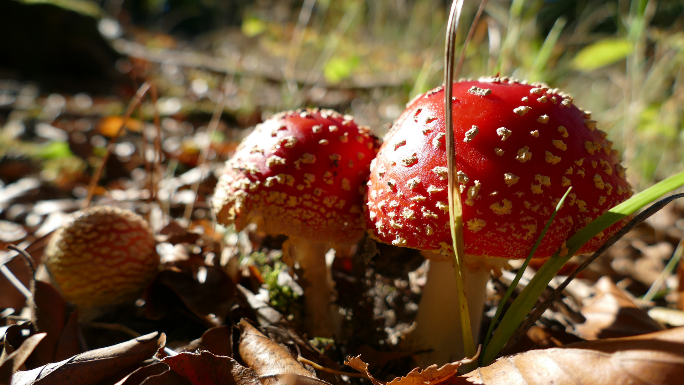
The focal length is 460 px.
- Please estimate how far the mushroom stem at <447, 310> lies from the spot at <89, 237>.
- Around 4.6 inches.
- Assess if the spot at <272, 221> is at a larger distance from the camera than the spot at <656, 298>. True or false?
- False.
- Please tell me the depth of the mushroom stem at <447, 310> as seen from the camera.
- Around 5.6 inches.
